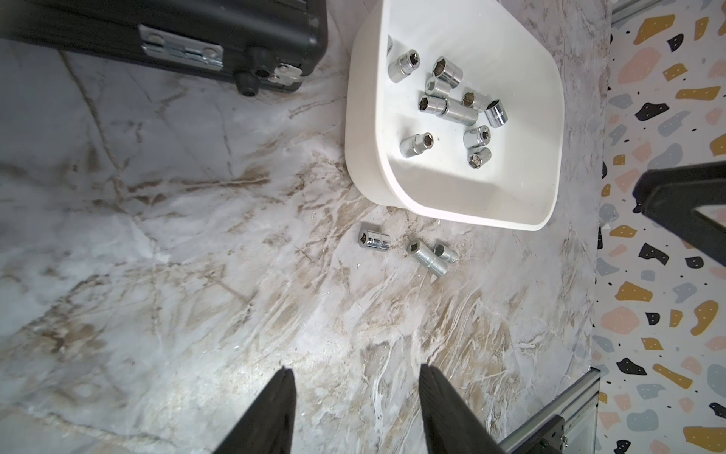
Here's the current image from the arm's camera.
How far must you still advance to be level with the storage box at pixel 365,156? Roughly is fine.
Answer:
4 in
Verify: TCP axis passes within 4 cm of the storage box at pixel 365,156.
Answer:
no
